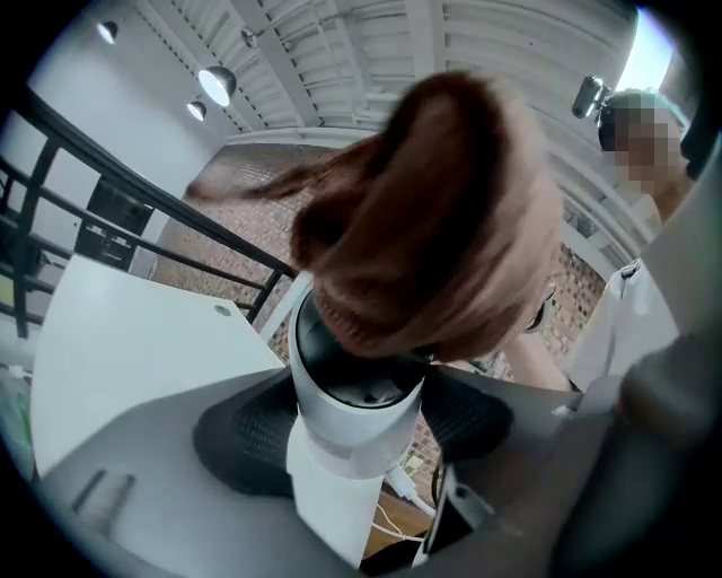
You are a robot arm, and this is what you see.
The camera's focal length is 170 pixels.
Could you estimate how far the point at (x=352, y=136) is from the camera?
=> It's roughly 1547 mm from the lens.
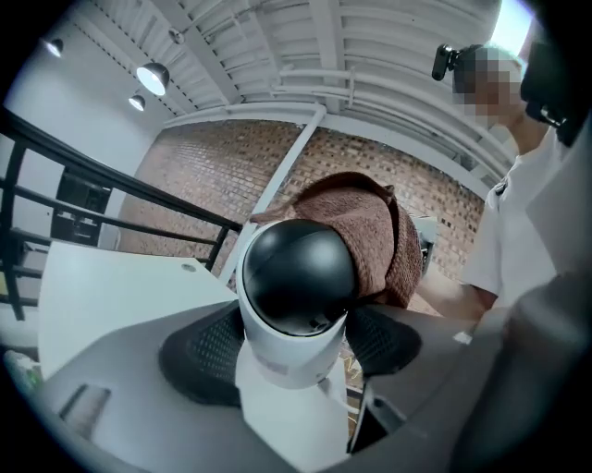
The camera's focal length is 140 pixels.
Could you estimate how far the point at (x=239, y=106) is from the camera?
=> It's roughly 1638 mm from the lens.
